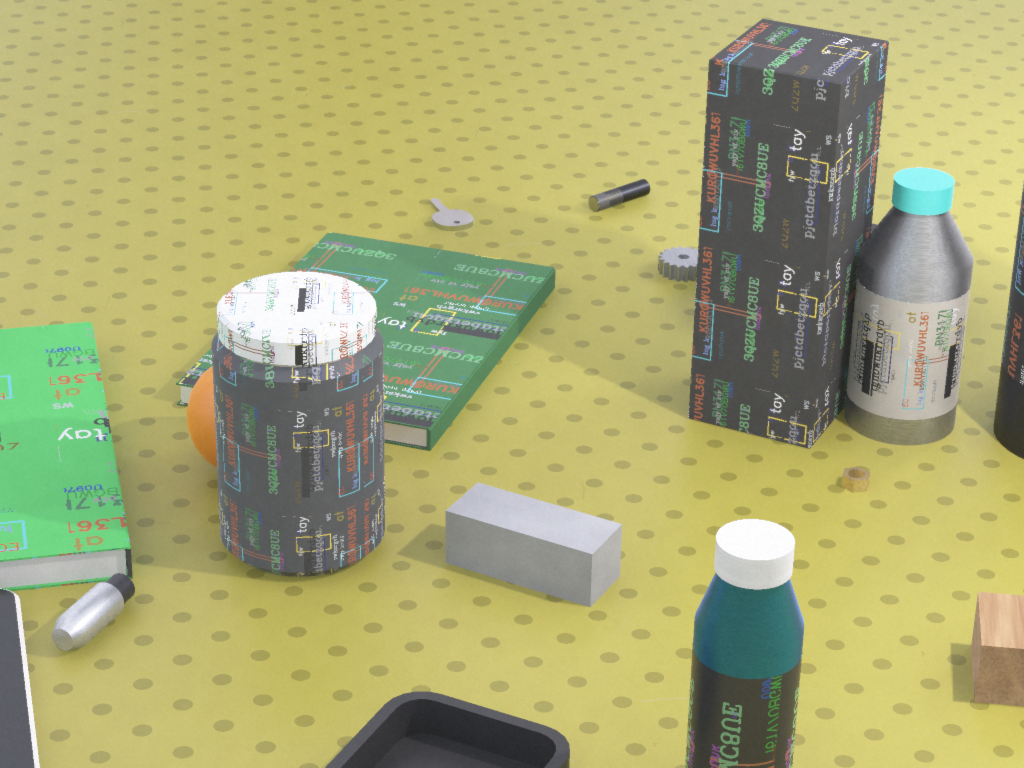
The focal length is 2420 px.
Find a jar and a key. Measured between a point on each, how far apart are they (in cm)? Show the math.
Jar: pixel (299, 423), depth ≈ 108.1 cm
Key: pixel (450, 217), depth ≈ 148.5 cm
Difference in the image plane ≈ 13.3 cm
Depth difference = 148.5 − 108.1 = 40.4 cm
Total distance = √(difference in the image plane² + depth difference²) = √(13.3² + 40.4²) = 42.5 cm
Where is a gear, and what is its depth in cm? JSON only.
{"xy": [678, 264], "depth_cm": 141.5}
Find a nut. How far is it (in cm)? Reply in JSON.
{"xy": [855, 479], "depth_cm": 120.1}
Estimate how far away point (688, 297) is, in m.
1.40
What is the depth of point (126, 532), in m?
1.13
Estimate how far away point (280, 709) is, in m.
1.03
